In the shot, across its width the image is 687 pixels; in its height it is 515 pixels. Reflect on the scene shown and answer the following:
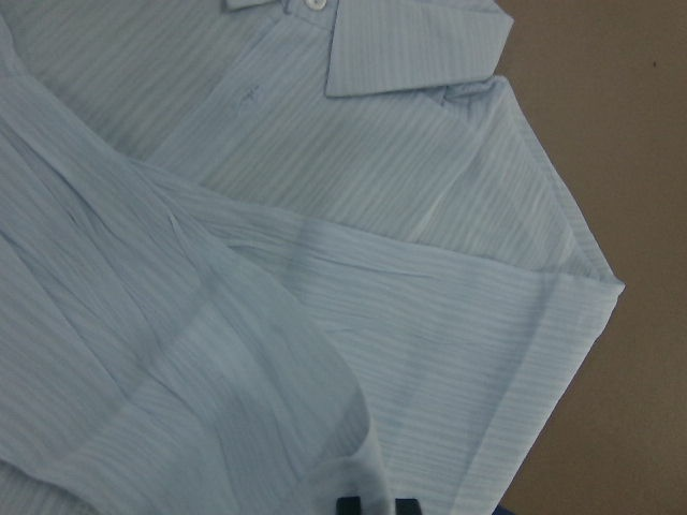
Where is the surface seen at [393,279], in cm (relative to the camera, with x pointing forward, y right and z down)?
(27.5, 2.7, 1.0)

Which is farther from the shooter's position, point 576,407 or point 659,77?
point 659,77

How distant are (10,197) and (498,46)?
0.266m

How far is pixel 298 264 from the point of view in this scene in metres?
0.258

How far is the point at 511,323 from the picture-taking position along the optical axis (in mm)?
296

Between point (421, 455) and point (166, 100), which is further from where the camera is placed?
point (421, 455)

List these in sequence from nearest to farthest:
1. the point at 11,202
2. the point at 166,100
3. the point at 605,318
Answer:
the point at 11,202, the point at 166,100, the point at 605,318

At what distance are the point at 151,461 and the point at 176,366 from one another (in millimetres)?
44

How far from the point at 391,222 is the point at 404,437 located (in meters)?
0.117

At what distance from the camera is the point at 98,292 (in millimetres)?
223

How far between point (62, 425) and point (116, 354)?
3.6cm

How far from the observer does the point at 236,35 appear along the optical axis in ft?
0.829

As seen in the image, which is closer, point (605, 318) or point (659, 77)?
point (605, 318)

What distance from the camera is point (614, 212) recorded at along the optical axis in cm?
33.2

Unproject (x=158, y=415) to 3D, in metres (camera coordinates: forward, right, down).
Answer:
(0.227, -0.084, 0.071)

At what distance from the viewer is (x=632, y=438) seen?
33.1cm

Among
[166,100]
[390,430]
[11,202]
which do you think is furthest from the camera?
[390,430]

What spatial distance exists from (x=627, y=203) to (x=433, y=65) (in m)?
0.167

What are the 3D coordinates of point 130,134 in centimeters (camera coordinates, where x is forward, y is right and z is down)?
(23.4, -10.0, -5.9)

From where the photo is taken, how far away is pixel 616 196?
1.094 ft

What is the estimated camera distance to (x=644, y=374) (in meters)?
0.336

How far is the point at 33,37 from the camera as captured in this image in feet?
0.728

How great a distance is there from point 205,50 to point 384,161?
0.353 feet
